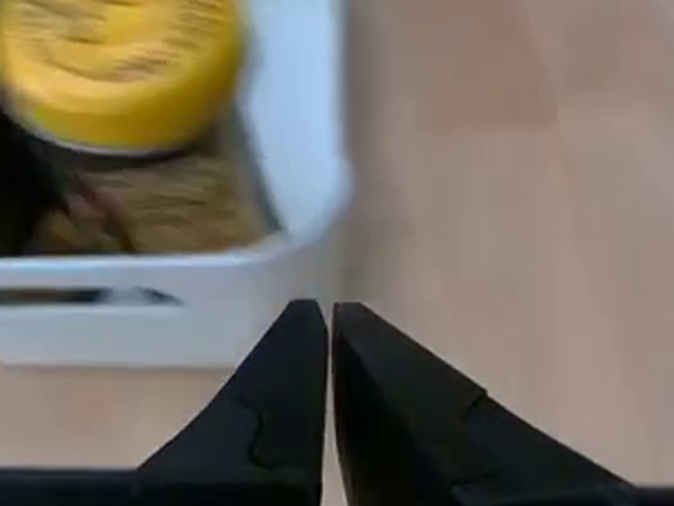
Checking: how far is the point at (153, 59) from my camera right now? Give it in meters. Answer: 0.126 m.
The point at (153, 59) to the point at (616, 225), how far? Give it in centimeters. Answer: The distance is about 16.3 cm.
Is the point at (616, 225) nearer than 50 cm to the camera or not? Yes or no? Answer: Yes
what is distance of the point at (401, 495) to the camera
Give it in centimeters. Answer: About 7.2 cm.
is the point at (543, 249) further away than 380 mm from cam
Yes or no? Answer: No
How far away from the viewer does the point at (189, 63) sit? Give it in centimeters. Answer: Somewhere near 12.7 cm.
